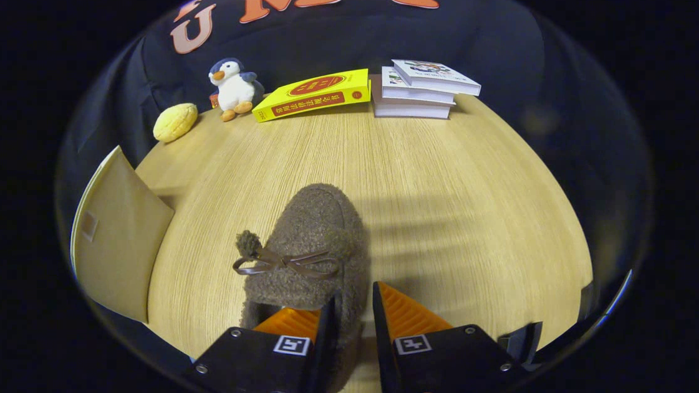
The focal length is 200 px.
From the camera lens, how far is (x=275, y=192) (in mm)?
270

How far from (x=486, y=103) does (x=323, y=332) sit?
2.763 ft

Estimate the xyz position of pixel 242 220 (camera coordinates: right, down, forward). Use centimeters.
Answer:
(-14.2, 3.5, 24.4)

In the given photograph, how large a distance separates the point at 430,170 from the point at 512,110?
675 millimetres

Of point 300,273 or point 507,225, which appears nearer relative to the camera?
point 300,273

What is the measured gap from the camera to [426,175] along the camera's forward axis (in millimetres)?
265

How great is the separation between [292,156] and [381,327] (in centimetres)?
29.8

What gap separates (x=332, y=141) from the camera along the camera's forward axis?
0.33m

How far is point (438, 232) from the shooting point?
20.8 centimetres

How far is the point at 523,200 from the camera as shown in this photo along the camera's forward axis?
0.22m

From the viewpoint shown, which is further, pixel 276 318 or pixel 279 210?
pixel 279 210

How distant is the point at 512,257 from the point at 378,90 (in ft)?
1.40

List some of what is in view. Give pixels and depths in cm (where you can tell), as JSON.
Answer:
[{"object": "wooden table", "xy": [446, 176], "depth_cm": 26.1}, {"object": "storage box", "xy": [118, 232]}, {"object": "yellow book", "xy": [313, 94], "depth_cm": 35.6}, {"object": "plush penguin", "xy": [232, 88], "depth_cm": 41.2}, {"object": "yellow bun-like toy", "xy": [175, 123]}, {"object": "brown fluffy shoe", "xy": [312, 232], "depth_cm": 14.9}]

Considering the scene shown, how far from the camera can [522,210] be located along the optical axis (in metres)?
0.21

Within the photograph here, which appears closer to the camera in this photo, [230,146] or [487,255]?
[487,255]

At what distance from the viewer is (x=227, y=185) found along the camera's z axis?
29.0 cm

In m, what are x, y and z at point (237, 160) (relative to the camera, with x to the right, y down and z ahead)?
(-0.203, -0.076, 0.329)

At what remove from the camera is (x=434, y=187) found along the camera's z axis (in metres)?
0.25
